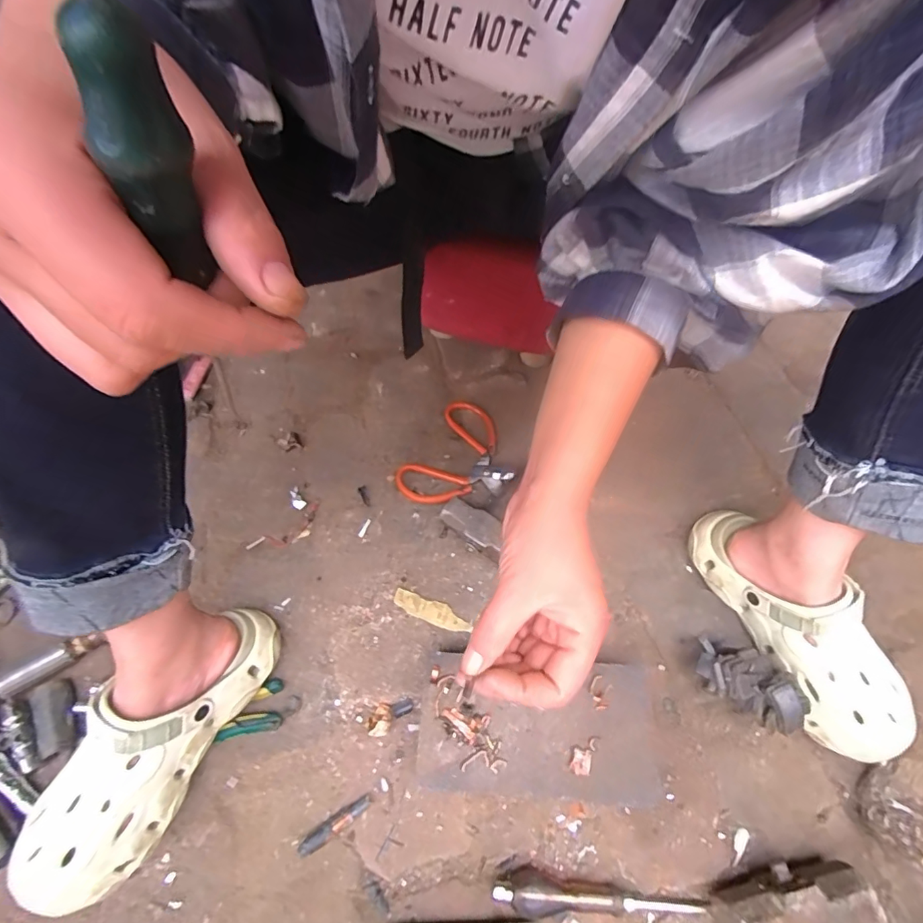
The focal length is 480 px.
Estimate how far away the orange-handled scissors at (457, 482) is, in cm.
65.8
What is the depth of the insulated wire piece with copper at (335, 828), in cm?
47.0
